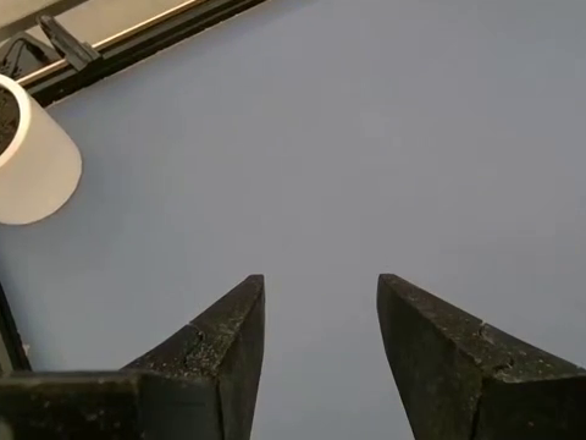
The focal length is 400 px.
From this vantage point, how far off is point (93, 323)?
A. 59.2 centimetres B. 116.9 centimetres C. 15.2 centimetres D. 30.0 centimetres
D
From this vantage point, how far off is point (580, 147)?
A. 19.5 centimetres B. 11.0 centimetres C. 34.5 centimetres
C
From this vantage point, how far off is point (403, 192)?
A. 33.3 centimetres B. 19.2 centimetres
A
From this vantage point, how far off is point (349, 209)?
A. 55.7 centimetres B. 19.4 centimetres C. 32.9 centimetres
C
